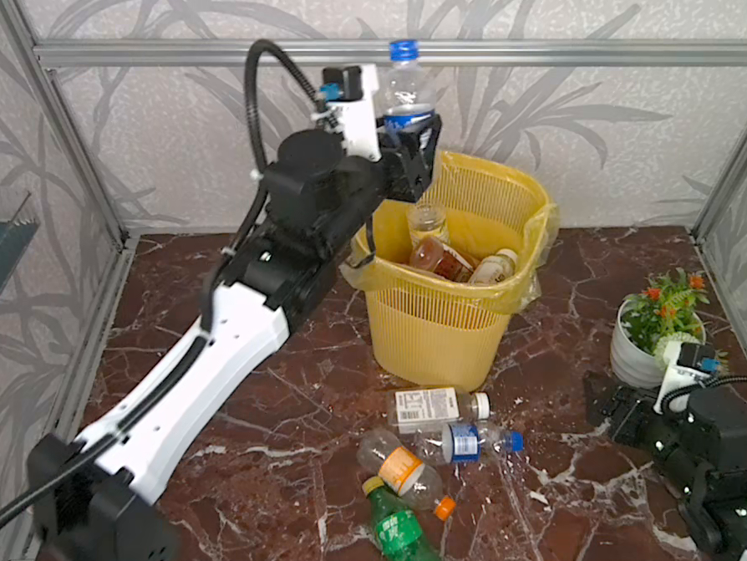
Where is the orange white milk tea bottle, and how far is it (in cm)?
(495, 269), 93.1 cm
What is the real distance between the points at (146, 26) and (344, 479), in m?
0.753
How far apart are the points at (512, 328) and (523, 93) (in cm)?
40.5
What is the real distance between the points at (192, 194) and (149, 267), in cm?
16.3
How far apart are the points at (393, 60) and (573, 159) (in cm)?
60.8
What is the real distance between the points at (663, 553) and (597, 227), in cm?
63.7
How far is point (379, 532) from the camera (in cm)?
81.5
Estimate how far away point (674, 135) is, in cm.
111.0
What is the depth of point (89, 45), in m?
0.948
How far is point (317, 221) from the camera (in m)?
0.552
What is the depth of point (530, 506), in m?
0.886
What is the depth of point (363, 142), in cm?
60.1
